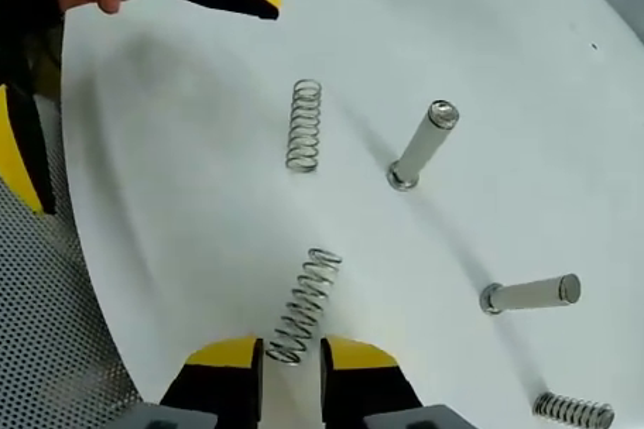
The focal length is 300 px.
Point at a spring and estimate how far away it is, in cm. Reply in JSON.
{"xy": [305, 301], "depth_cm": 13.1}
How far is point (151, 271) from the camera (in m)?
0.14
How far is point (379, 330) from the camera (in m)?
0.12
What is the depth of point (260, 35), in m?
0.19
